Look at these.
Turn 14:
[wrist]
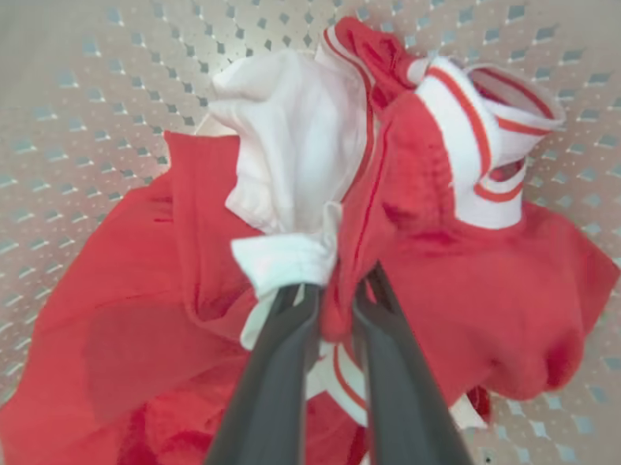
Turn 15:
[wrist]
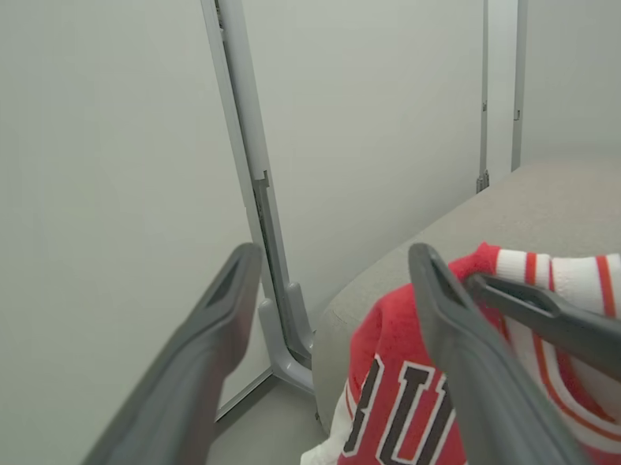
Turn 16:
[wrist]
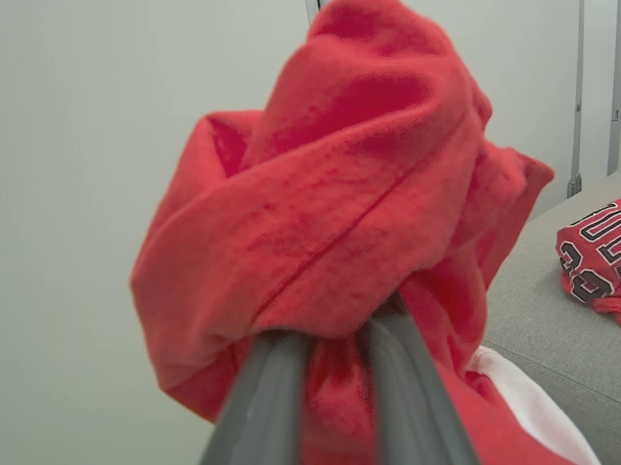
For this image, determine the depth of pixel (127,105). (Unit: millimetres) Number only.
546
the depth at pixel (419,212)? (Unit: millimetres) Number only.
71
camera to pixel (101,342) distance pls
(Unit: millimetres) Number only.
588
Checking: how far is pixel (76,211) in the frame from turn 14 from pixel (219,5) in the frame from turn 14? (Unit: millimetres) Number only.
115
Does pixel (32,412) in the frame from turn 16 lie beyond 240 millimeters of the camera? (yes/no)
yes
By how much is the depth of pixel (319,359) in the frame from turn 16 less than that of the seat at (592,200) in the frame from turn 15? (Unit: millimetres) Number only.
647
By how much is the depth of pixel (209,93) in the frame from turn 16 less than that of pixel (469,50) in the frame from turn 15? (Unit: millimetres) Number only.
643
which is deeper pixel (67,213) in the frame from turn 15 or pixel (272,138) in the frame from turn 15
pixel (272,138) in the frame from turn 15
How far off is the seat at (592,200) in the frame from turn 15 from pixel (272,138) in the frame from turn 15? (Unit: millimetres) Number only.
655
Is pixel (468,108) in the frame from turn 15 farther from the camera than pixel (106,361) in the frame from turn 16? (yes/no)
yes
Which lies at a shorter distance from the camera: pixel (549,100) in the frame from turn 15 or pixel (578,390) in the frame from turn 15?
pixel (578,390) in the frame from turn 15
